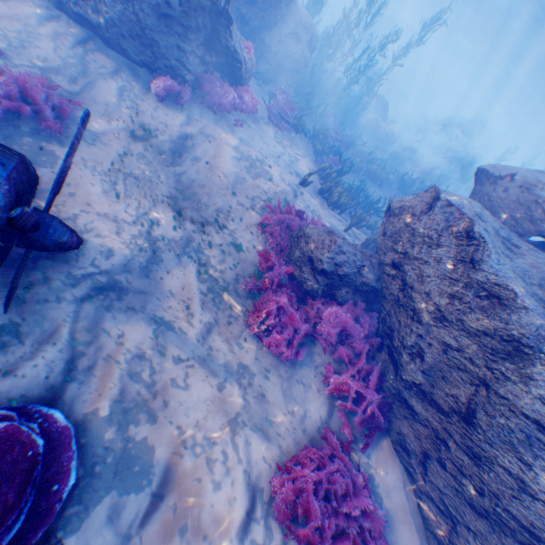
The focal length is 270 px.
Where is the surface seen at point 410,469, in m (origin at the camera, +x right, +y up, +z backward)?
(2.48, -3.55, -4.91)

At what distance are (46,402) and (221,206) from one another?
5.01m

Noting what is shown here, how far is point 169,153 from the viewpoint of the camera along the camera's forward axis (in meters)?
6.87

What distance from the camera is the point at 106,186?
17.6ft

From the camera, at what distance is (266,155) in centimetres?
905

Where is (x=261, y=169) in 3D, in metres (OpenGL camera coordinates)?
(-0.35, 3.15, -8.36)

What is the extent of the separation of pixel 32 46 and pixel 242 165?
5.27 meters

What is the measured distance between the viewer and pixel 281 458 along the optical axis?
4141 mm

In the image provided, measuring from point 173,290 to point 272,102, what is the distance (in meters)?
9.10

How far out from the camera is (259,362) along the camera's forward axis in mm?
4902

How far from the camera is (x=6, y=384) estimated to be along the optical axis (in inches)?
117

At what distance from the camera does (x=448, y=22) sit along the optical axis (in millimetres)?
37594

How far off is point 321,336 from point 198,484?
324 cm

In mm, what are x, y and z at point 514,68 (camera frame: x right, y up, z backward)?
(26977, 22710, -30344)

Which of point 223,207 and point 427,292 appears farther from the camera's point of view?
point 223,207

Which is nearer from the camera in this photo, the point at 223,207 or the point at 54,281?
the point at 54,281

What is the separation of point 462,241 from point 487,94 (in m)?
62.8

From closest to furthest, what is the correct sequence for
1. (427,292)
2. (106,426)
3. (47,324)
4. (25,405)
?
(25,405) < (106,426) < (47,324) < (427,292)

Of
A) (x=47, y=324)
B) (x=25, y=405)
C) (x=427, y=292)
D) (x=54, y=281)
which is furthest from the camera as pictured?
(x=427, y=292)

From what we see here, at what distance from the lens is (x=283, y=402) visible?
4.69m

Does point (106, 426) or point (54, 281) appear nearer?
point (106, 426)

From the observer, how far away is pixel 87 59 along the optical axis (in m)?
6.79

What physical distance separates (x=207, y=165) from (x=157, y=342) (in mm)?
4985
